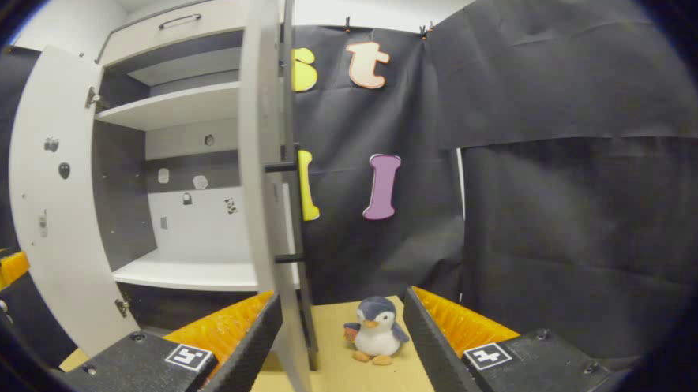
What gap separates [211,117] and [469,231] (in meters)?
1.020

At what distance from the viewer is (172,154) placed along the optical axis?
61.1cm

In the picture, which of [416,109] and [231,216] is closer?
[231,216]

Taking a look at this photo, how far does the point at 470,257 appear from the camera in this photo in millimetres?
928

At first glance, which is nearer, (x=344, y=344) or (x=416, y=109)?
(x=344, y=344)

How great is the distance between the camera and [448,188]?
3.426 ft

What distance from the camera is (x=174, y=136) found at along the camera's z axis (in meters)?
0.606

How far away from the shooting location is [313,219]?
38.22 inches

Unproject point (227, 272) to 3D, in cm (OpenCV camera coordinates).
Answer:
(-27.1, 19.6, 49.6)

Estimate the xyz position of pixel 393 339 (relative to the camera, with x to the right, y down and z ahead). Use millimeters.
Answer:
(121, 427, 558)

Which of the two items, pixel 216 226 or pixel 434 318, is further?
pixel 216 226

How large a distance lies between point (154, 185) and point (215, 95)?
0.401 metres

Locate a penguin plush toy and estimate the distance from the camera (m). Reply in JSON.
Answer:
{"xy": [377, 331], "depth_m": 0.549}

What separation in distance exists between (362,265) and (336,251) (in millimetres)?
137

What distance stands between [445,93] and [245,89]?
984mm

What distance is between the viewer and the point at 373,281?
1.050m

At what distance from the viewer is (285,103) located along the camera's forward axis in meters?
0.406

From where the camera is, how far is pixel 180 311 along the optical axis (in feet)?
1.893
